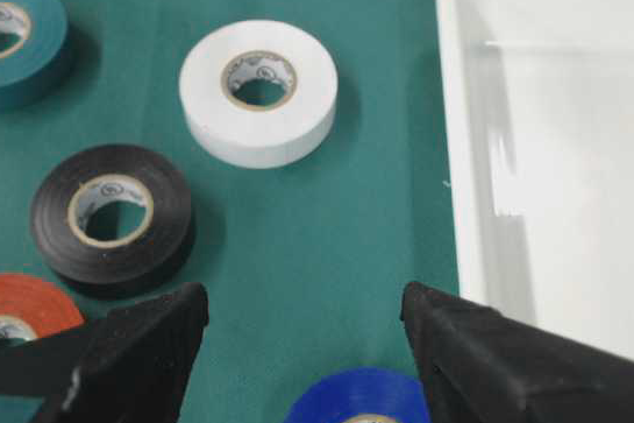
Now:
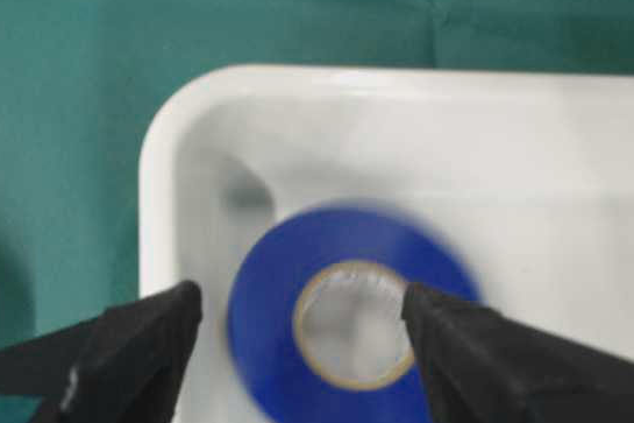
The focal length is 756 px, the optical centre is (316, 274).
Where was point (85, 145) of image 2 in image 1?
[384, 23]
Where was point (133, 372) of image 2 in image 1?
on the gripper
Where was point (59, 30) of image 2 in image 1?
out of view
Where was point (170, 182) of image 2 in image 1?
[454, 7]
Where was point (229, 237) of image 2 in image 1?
[474, 67]
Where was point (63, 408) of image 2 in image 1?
on the gripper
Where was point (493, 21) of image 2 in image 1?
out of view
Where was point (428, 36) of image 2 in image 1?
out of view
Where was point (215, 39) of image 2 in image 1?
out of view
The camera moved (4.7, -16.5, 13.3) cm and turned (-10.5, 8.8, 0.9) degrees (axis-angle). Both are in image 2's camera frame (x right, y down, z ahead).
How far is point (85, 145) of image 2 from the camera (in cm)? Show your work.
In image 1: (384, 23)
Lens distortion: small
Corrected for the turn = (384, 23) rotated by (10.5, -8.8, -0.9) degrees = (263, -143)
Parallax in y = -143 - 145 = -288 px
Pixels from centre = -143 - 274 = -417 px
Depth = (focal length * move down - pixels from centre * move ahead) / parallax = (756 * (-16.5) - (-417) * 13.3) / (-288) = (-12474 - (-5546.1)) / (-288) = -6927.9 / (-288) = 24.1 cm
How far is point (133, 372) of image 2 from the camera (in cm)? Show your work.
In image 1: it moves with the camera, so can't triangulate
Estimated depth: about 11.2 cm
